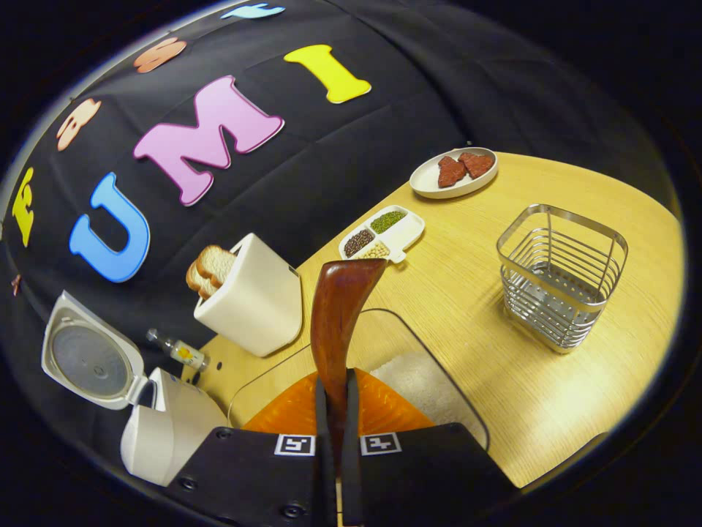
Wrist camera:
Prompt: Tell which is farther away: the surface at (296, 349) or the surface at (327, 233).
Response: The surface at (327, 233).

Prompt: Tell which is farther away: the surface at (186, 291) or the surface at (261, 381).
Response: The surface at (186, 291).

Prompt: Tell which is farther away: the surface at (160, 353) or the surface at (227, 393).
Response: The surface at (160, 353).

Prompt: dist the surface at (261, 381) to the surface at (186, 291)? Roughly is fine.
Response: Roughly 19 in.

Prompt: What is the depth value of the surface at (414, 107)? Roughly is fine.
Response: Roughly 24 in.

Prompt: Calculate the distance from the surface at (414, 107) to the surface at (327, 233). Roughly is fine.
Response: Roughly 23 in.

